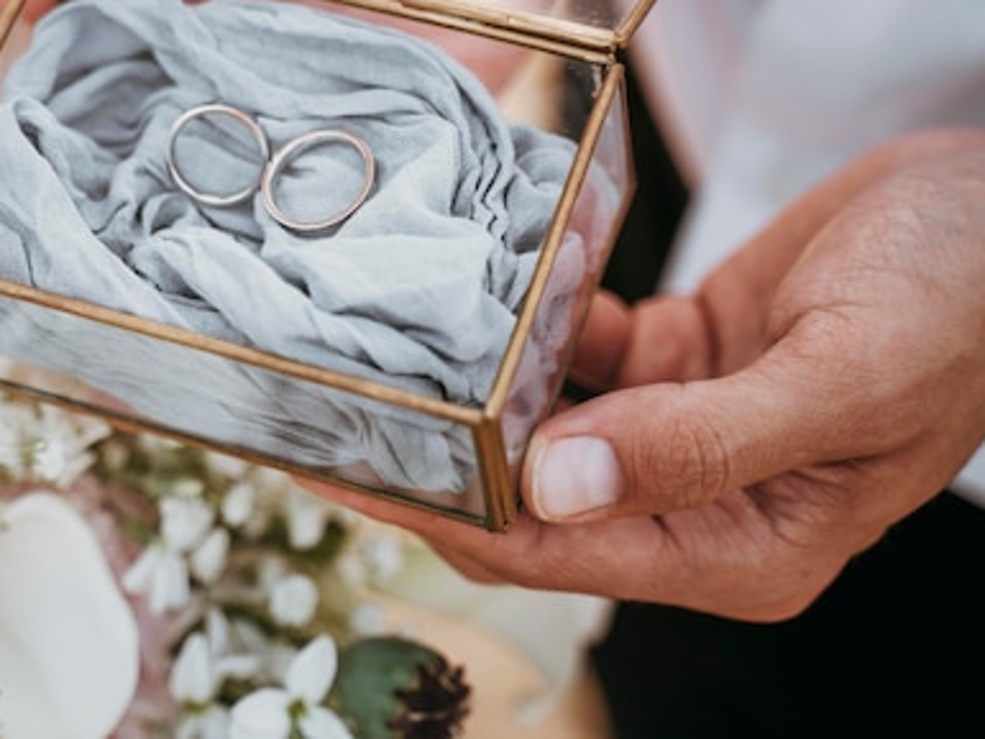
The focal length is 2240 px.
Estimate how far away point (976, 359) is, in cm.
42.4
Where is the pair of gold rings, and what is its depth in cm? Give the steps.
Location: (272, 167)
Endpoints: (170, 144), (372, 190)
Apparent span = √((372 − 170)² + (190 − 144)²) = 207 px
Real span ≈ 3.6 cm
Distance = focal length × real span ÷ apparent span = 2240 × 3.6 ÷ 207 = 39.0 cm
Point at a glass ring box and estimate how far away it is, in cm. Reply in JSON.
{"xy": [310, 131], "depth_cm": 39.6}
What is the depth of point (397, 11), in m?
0.406
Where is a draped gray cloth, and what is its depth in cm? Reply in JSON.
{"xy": [239, 259], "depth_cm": 36.6}
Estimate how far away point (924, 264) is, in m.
0.424
